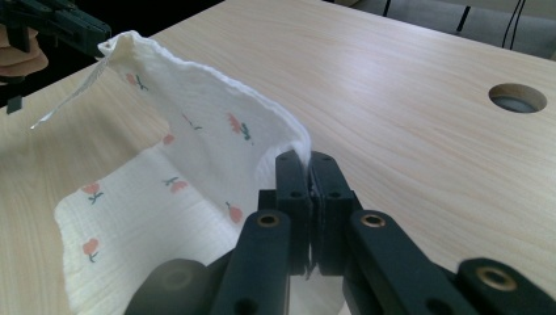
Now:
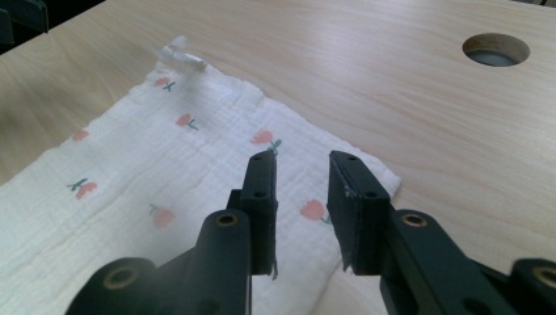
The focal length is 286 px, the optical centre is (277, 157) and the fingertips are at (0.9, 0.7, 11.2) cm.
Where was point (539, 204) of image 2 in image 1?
[546, 227]
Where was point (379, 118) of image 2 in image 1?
[415, 147]
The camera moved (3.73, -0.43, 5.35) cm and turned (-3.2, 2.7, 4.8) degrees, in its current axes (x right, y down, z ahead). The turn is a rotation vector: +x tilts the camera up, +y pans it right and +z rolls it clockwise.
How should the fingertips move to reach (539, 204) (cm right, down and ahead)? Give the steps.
In image 1: (546, 227)
Lens distortion: small
With the camera's turn undone = (546, 227) rotated by (3.2, -2.7, -4.8) degrees = (523, 187)
Shift in y = 187 - 204 = -17 px
Pixels from centre = 187 - 157 = 30 px
Depth = (focal length * move down - pixels from centre * move ahead) / shift = (286 * (-0.43) - 30 * 5.35) / (-17) = (-122.98 - 160.5) / (-17) = -283.48 / (-17) = 16.7 cm
Right of the camera: about 15.5 cm
Down from the camera: about 2.8 cm
From the fingertips = (right, down, depth) - fingertips = (15.5, 2.8, 16.7) - (0.9, 0.7, 11.2) = (14.6, 2.1, 5.5) cm
Between the fingers? no
